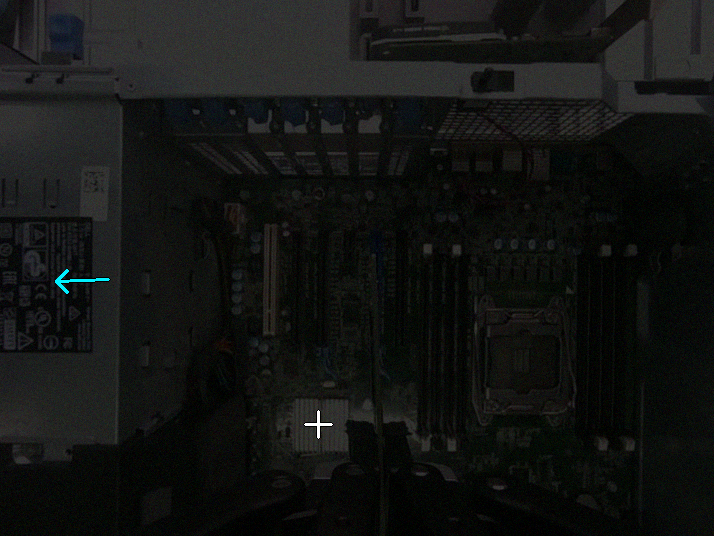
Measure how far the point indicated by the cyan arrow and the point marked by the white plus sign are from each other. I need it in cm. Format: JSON {"answer_cm": 21.3}
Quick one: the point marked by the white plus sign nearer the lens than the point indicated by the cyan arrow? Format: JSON {"answer": false}
